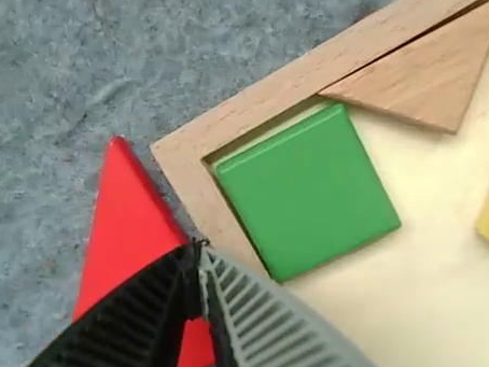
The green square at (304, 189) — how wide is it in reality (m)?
Around 0.036 m, I'd say.
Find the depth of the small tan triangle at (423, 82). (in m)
Looks like 0.117 m.
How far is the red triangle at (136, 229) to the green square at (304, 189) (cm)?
It comes to 4.6 cm.
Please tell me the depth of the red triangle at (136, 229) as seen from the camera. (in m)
Roughly 0.131 m from the viewpoint.
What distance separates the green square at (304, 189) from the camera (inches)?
Approximately 4.9 in.
